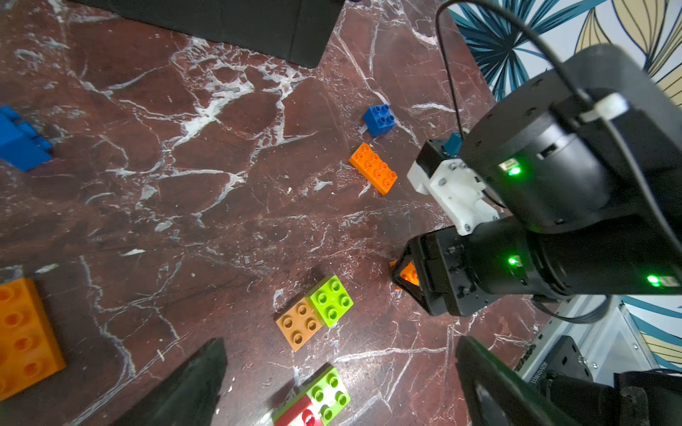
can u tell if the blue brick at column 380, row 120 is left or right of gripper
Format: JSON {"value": "right"}
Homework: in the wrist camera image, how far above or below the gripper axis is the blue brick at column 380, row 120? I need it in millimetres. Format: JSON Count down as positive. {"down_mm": -47}
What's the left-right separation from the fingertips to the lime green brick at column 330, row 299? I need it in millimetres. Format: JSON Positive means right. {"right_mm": -9}
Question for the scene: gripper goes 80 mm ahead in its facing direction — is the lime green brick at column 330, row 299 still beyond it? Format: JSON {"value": true}
